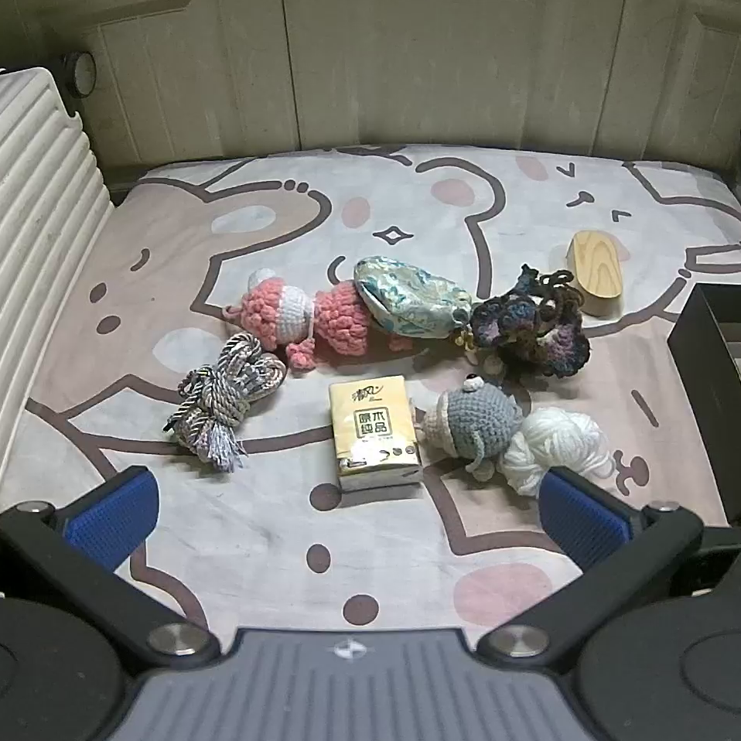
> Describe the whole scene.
A black and grey gripper with blue pads reaches over a cloth printed with cartoon animals. On the cloth lie a pink and white crochet piece, a shiny patterned pouch, a dark multicoloured crochet piece, a knotted rope, a yellow tissue pack, a grey crochet toy, white yarn and a wooden block. A ridged white object stands on the left, a black open box is on the right, and pale panels are behind.
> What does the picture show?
A robot gripper is open in front of crocheted items, yarn, a rope bundle, a pouch, a tissue pack and a wooden block on a cartoon-print cloth.
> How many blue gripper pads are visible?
There are two blue gripper pads.
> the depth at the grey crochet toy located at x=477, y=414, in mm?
355
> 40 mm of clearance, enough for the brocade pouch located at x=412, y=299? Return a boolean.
false
